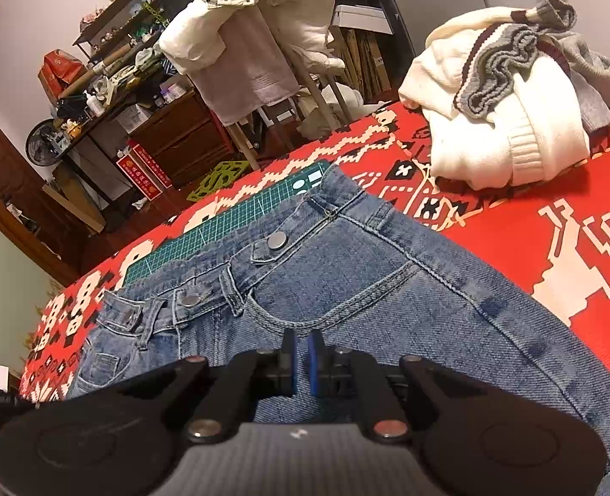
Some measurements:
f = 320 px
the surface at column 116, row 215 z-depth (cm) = 209
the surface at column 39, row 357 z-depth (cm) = 37
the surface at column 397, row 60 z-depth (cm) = 138
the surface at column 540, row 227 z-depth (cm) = 16
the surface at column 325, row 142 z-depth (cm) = 35
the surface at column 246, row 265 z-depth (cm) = 25
